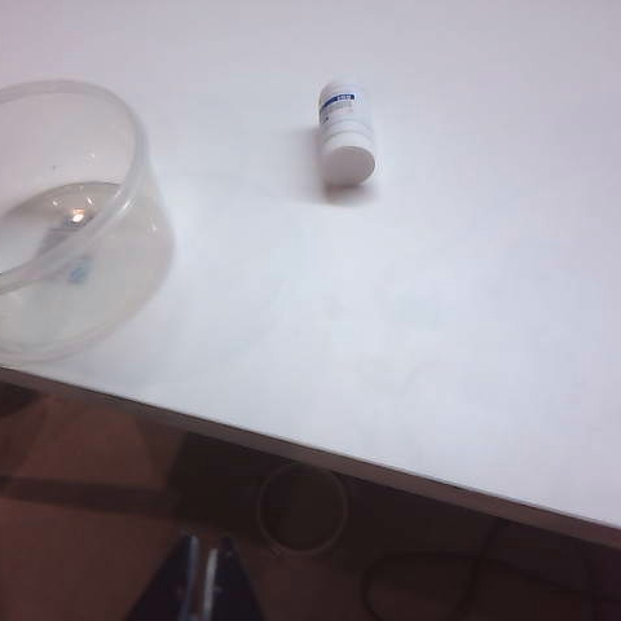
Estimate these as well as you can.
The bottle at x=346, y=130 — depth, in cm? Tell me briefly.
The distance between the lens and the bottle at x=346, y=130 is 34.3 cm.
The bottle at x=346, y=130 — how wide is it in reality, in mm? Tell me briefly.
Width-wise, the bottle at x=346, y=130 comes in at 31 mm.
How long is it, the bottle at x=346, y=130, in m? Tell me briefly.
From one end to the other, the bottle at x=346, y=130 is roughly 0.065 m.
